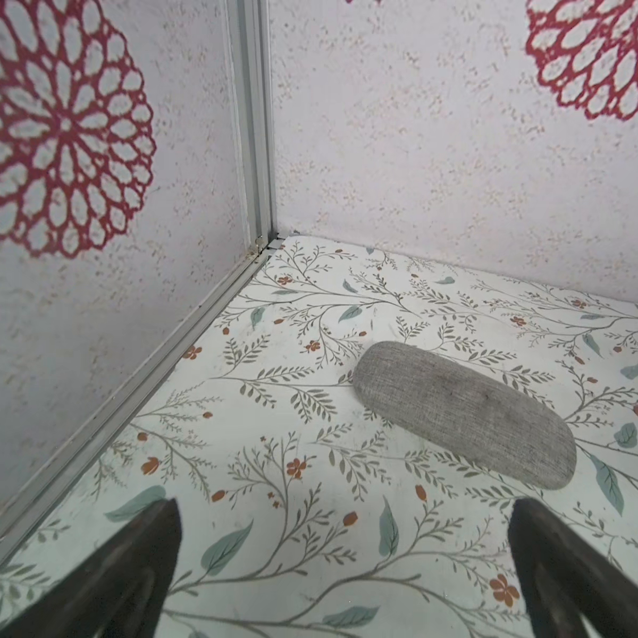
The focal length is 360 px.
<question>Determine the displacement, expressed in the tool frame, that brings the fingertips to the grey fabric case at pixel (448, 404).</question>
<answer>right 6.5 centimeters; down 7.4 centimeters; forward 13.1 centimeters</answer>
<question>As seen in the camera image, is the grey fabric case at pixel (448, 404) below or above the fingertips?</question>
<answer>above</answer>
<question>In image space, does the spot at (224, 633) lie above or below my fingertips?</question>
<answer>below</answer>
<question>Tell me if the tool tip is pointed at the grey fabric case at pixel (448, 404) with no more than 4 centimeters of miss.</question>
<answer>no</answer>
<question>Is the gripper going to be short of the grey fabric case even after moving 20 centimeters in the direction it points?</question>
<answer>no</answer>
